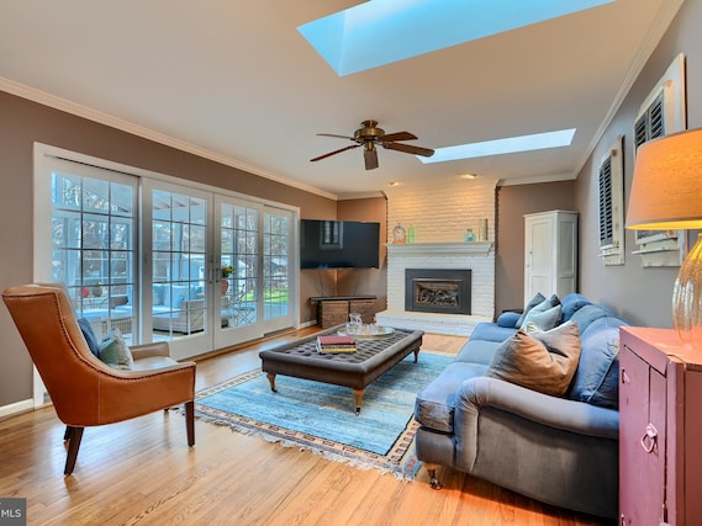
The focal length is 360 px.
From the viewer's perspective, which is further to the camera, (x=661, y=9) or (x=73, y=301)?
(x=73, y=301)

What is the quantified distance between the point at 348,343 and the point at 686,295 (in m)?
2.33

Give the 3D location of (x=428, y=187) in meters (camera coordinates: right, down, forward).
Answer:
(1.32, -1.29, 6.20)

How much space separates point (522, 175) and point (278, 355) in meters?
4.62

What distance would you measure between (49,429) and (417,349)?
3.13 meters

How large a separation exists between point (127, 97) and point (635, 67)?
3.68m

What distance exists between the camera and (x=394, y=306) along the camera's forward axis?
653 centimetres

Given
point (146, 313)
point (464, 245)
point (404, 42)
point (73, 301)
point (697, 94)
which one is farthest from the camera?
point (464, 245)

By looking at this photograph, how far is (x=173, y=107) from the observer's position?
9.90ft

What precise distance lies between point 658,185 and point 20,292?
2.63 metres

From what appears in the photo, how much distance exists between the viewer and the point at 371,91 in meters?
2.76

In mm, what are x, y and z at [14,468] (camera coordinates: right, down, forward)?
(-1864, 1139, 1897)

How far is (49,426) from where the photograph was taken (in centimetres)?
242

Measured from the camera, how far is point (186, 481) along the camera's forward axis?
1.85 meters

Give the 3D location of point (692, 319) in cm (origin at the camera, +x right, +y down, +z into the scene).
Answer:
(96, 16, 105)

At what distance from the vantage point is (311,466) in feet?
6.63

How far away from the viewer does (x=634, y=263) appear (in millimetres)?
2542

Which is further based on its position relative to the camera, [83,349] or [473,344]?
[473,344]

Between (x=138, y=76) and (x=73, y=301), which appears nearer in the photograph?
(x=138, y=76)

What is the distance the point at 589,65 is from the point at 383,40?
1.39 metres

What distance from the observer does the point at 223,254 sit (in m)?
4.61

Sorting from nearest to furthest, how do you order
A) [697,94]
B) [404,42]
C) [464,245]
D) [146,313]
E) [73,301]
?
[697,94], [404,42], [73,301], [146,313], [464,245]

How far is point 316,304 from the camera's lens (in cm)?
638
